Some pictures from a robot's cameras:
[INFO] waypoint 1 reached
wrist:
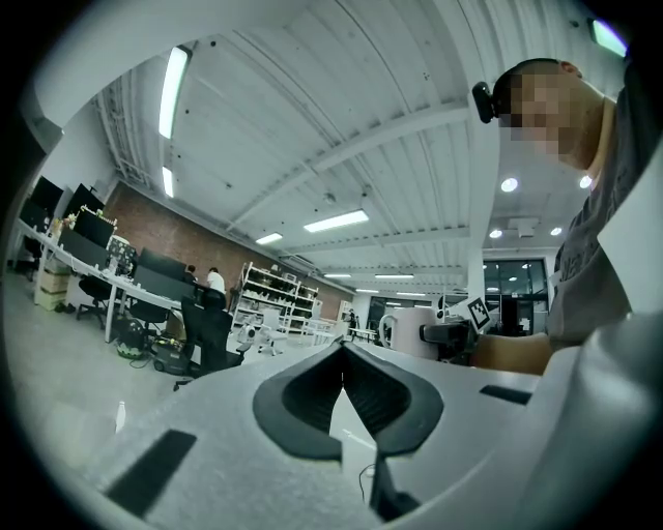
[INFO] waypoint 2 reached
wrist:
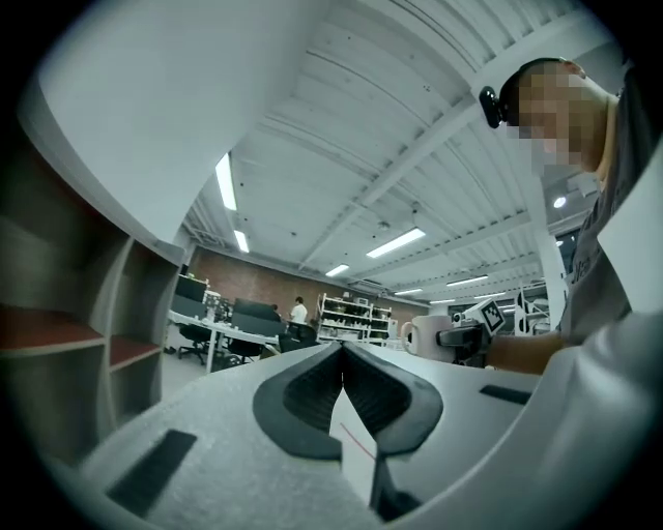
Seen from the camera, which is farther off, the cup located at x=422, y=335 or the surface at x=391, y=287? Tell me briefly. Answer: The surface at x=391, y=287 is the farther one.
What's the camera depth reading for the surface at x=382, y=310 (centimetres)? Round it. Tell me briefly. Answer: Maybe 477 cm.
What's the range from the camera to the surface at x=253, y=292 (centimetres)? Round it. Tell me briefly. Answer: I'd estimate 444 cm.
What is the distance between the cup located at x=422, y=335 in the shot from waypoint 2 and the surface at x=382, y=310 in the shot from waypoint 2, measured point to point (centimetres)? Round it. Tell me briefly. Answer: Roughly 486 cm.
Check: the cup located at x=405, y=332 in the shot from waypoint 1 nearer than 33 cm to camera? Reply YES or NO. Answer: YES
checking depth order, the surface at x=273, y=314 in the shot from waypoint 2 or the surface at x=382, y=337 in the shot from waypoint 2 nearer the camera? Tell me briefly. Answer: It looks like the surface at x=273, y=314 in the shot from waypoint 2 is nearer.
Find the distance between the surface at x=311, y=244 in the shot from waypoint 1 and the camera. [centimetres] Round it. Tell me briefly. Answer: Somewhere near 440 cm.
